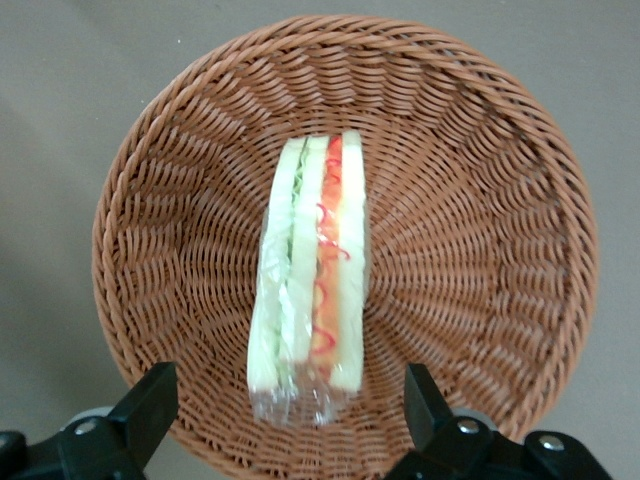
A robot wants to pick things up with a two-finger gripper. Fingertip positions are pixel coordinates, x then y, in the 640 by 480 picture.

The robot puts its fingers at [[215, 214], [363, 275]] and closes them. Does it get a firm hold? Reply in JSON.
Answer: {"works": false, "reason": "slips"}

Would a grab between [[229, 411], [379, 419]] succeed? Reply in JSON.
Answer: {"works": false, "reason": "slips"}

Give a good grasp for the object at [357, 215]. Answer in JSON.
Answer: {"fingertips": [[223, 295], [399, 296]]}

